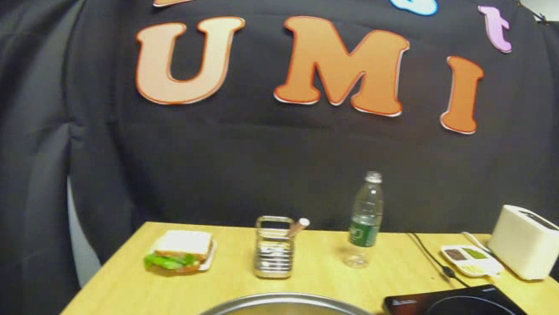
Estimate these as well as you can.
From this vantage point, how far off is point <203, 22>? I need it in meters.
0.663
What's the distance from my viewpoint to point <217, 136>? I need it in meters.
0.736
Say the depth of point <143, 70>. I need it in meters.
0.680
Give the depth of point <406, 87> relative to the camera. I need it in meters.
0.673
